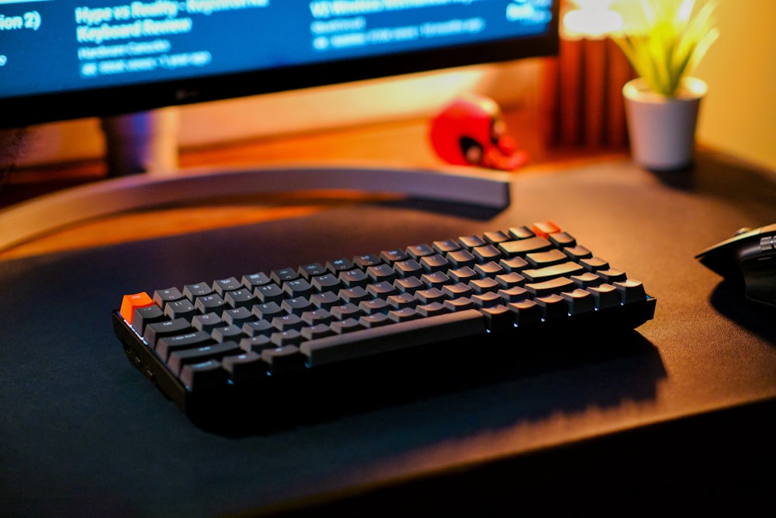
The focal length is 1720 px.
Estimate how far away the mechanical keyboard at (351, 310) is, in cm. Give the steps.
Edges: (129, 361), (627, 276)
True span ≈ 31.3 cm
Span in the image = √((627 − 129)² + (361 − 276)²) = 505 px
Distance from the camera = focal length × true span ÷ span in the image = 1720 × 31.3 ÷ 505 = 106.6 cm
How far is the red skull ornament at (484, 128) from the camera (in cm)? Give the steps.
Edges: (434, 152), (526, 152)
True span ≈ 7.7 cm
Span in the image = 526 − 434 = 92 px
Distance from the camera = focal length × true span ÷ span in the image = 1720 × 7.7 ÷ 92 = 144.0 cm
